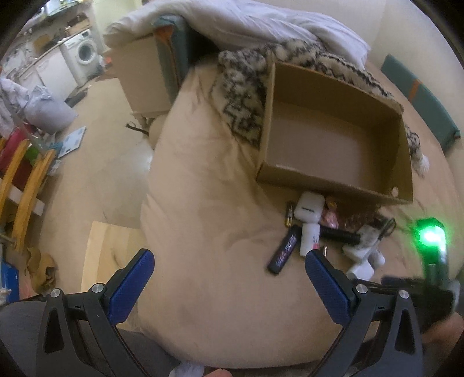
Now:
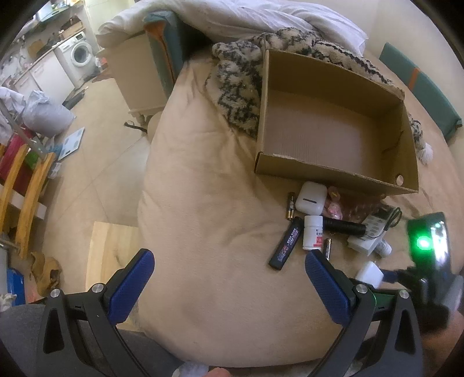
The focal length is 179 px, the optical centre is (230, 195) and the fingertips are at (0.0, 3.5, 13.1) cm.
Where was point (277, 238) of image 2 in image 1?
[275, 244]
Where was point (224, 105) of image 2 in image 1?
[229, 114]
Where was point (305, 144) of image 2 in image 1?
[306, 155]
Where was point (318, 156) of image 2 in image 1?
[318, 167]
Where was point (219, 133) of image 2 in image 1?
[223, 141]
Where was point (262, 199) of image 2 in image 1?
[263, 207]
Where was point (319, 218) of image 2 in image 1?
[316, 226]
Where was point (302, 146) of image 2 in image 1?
[303, 157]
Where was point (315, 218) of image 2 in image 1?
[312, 226]
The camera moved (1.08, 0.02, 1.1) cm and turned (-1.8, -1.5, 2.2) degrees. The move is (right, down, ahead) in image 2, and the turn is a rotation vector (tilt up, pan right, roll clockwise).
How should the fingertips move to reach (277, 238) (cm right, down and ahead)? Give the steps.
In image 1: (275, 244)
Lens distortion: small
With the camera's turn undone = (275, 244) rotated by (1.8, 1.5, -2.2) degrees = (281, 236)
Shift in x = 281 − 277 = 4 px, too small to triangulate
Depth by eye ≈ 25.1 cm
Right of the camera ≈ 6.8 cm
Down from the camera ≈ 6.4 cm
Offset = (right, down, depth) − fingertips = (6.8, 6.4, 25.1) − (0.0, 3.5, 13.1) = (6.8, 2.9, 12.0) cm
Would the fingertips close on that exact spot? no
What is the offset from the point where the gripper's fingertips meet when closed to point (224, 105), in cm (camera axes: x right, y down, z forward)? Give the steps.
In image 1: (229, 114)
Lens distortion: small
With the camera's turn undone = (229, 114) rotated by (1.8, 1.5, -2.2) degrees = (230, 107)
Shift in x = 230 − 224 = 6 px, too small to triangulate
Depth by eye ≈ 29.8 cm
Right of the camera ≈ -1.1 cm
Down from the camera ≈ -16.3 cm
Offset = (right, down, depth) − fingertips = (-1.1, -16.3, 29.8) − (0.0, 3.5, 13.1) = (-1.1, -19.8, 16.7) cm
Would the fingertips close on that exact spot? no
